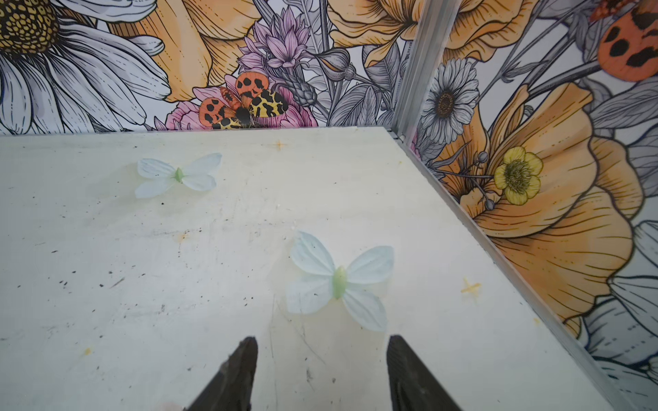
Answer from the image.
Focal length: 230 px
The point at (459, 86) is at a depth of 0.346 metres.
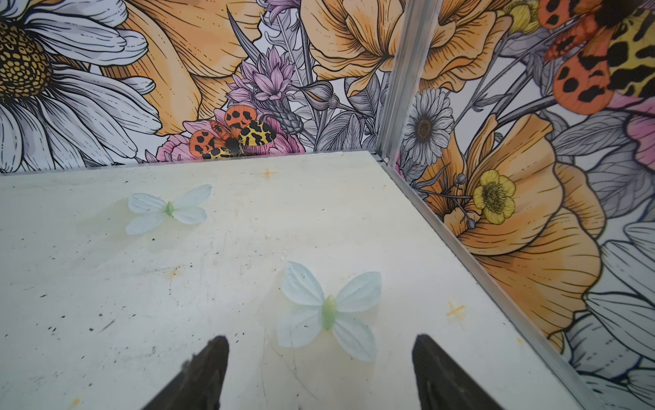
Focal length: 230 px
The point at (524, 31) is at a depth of 0.244 metres.
